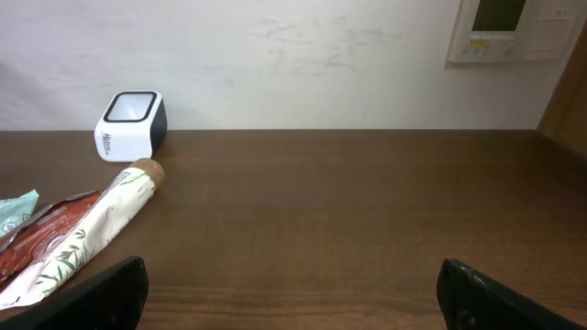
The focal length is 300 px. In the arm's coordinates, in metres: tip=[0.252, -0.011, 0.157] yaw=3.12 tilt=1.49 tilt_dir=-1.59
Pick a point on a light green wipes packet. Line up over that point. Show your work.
Light green wipes packet: pixel (16, 207)
Spot straight below the gripper: below the image
Gap right in the image ≈ -0.316 m
Gap up in the image ≈ 0.204 m
Image right, in the arm's axes = (cos(yaw), sin(yaw)) = (cos(3.12), sin(3.12)) = (-1.000, 0.022)
Image up, in the arm's axes = (-sin(yaw), cos(yaw)) = (-0.022, -1.000)
Move = gap right × image right + gap up × image up = -0.316 × (-1.000, 0.022) + 0.204 × (-0.022, -1.000) = (0.312, -0.211) m
Goal = tip + move = (0.252, -0.011) + (0.312, -0.211) = (0.564, -0.222) m
Distance to move = √(0.312² + (-0.211)²) = 0.377 m
Already lined up (within 0.02 m)? 0.377 ≥ 0.02, so no
